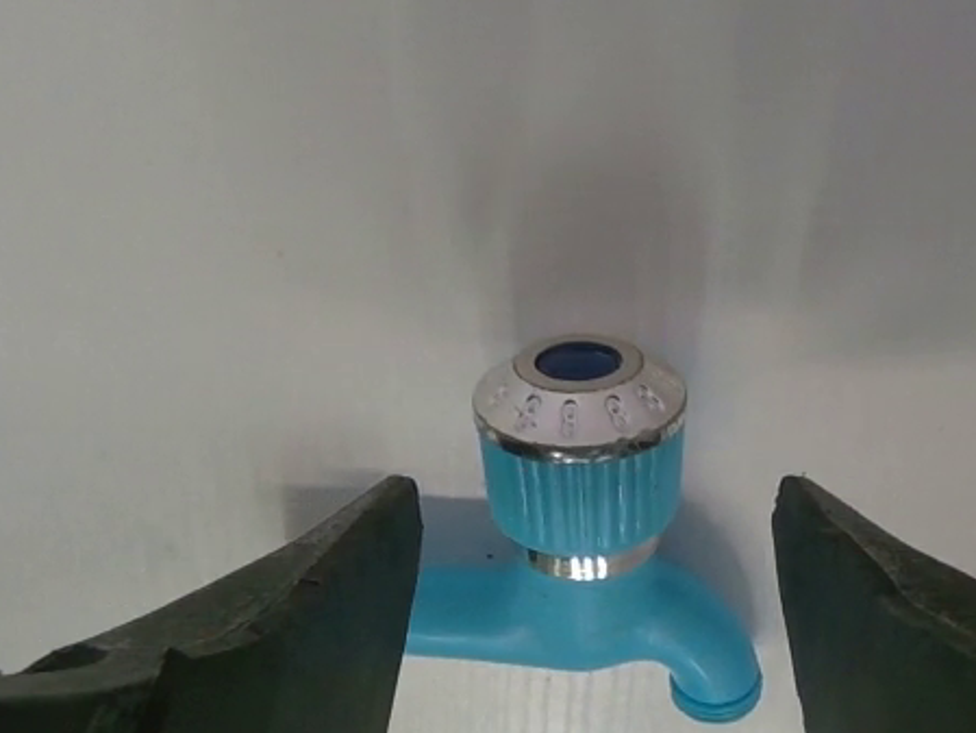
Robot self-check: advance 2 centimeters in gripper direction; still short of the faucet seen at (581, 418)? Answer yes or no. No
